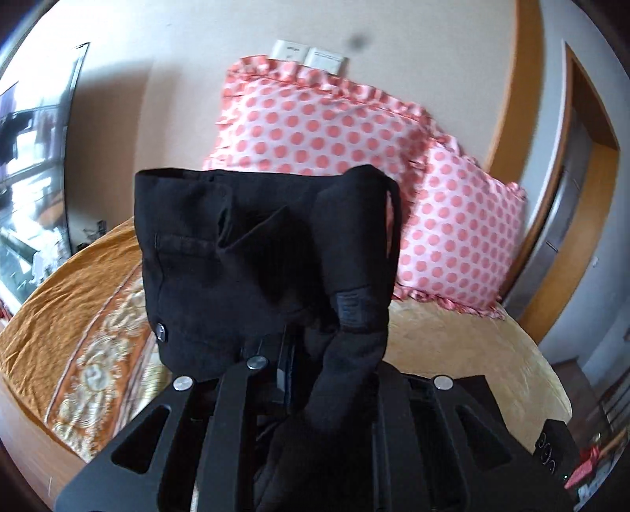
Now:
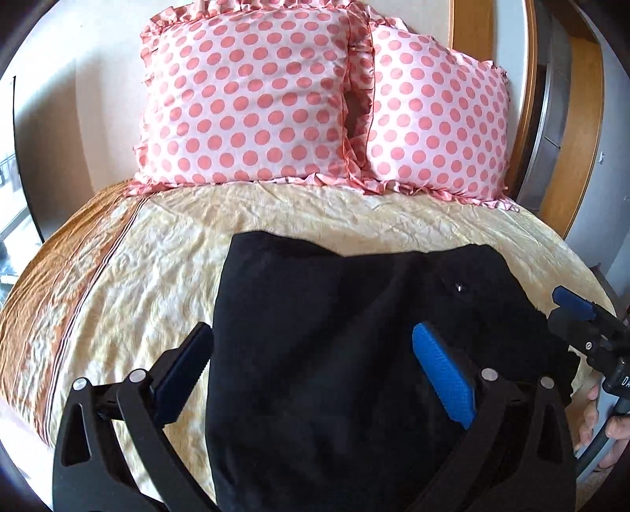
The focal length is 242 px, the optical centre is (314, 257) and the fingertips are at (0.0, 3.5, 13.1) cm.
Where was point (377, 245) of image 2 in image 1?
[397, 348]
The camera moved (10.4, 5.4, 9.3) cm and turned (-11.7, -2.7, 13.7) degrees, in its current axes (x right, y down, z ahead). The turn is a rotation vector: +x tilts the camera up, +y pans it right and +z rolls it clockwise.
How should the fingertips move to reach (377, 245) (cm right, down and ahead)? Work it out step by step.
Same point in image 1: (397, 348)
Lens distortion: too large to triangulate
Depth by eye ≈ 30.3 cm
Right of the camera ≈ 8.1 cm
Down from the camera ≈ -1.6 cm
Offset = (right, down, depth) - fingertips = (8.1, -1.6, 30.3) - (0.0, 3.5, 13.1) = (8.1, -5.1, 17.2) cm
Between the fingers? no
